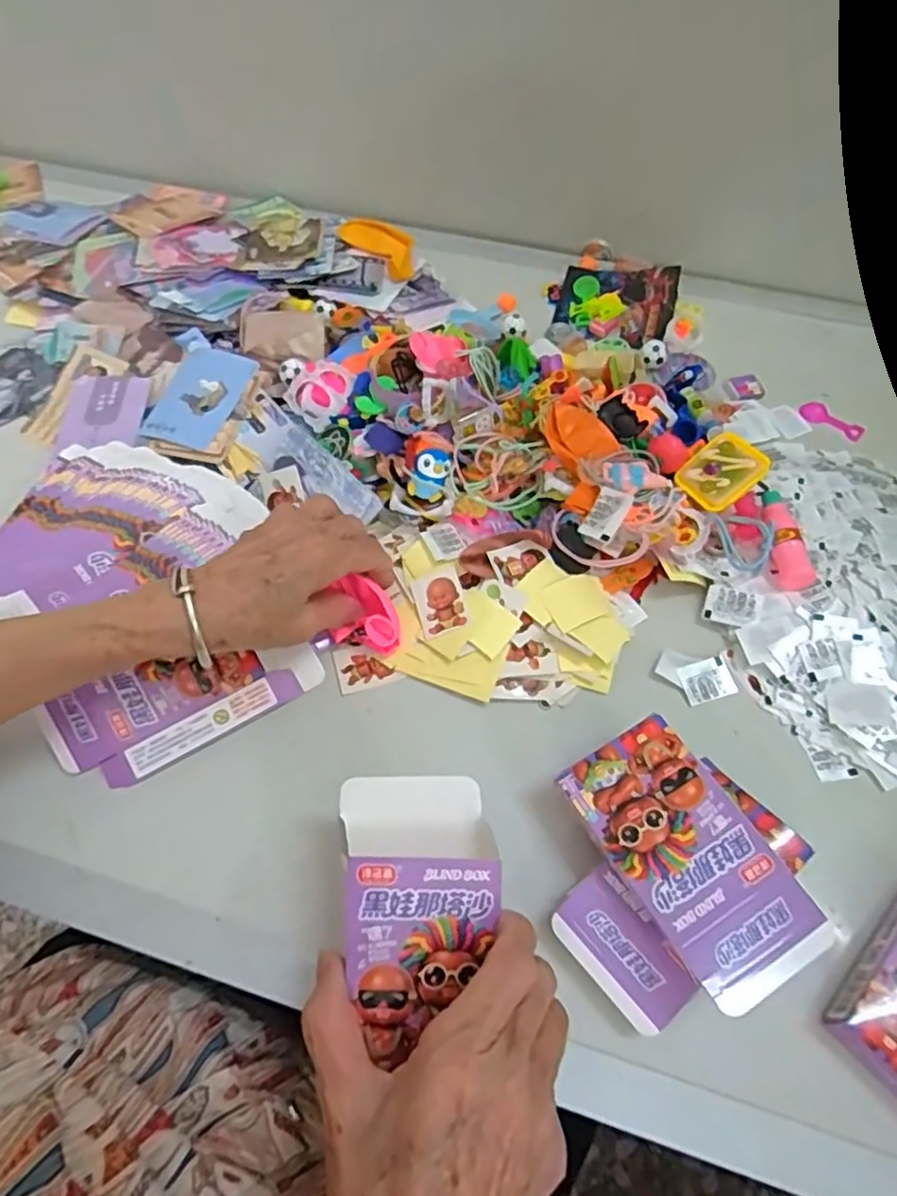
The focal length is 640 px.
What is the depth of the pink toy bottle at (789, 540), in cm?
40.7
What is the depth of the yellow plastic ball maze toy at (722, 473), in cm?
41.1
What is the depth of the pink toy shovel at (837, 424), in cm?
50.0
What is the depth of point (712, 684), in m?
0.387
